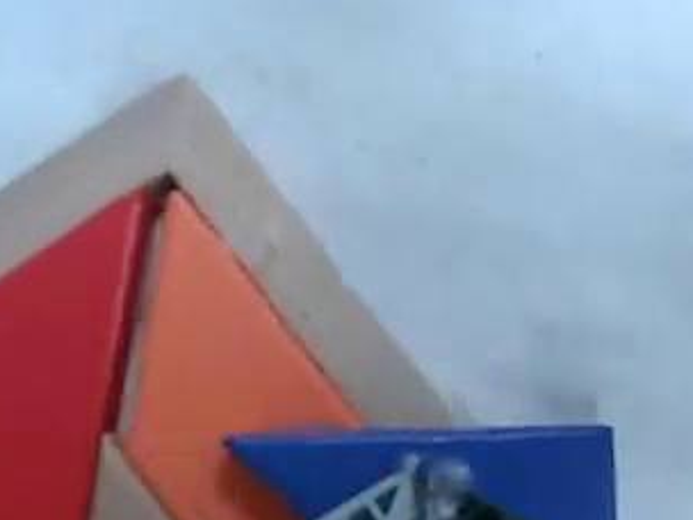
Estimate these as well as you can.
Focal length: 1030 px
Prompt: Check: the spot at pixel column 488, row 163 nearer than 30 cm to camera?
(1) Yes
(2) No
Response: (1) Yes

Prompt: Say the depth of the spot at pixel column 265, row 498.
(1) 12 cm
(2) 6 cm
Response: (1) 12 cm

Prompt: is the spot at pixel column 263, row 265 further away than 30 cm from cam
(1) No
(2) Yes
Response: (1) No

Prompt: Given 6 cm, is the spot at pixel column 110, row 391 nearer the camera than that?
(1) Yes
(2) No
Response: (2) No

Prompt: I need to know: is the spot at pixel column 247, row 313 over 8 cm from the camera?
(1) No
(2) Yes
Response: (2) Yes

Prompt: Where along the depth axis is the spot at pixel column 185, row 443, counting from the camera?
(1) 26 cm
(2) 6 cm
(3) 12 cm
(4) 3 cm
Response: (3) 12 cm

